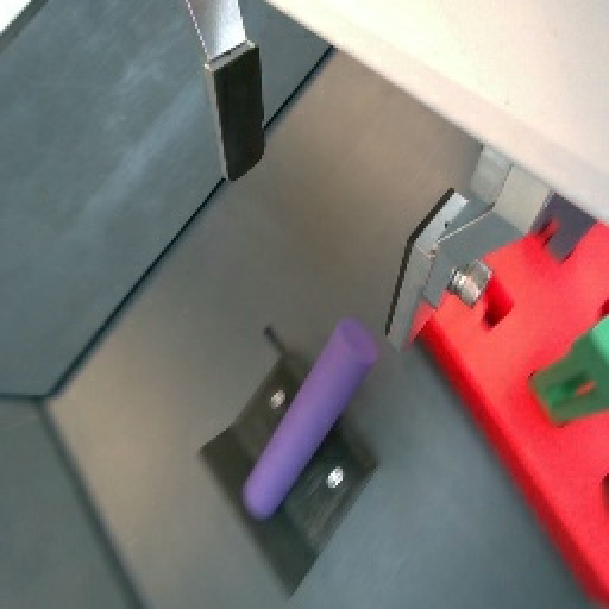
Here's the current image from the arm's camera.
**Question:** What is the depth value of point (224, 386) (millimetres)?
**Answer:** Approximately 380 mm

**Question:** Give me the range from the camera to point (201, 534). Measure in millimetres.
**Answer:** Approximately 349 mm

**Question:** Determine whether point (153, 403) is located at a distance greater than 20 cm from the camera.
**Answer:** Yes

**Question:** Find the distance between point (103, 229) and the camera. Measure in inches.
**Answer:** Approximately 15.7 in

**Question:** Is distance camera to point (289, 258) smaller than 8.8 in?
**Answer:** No

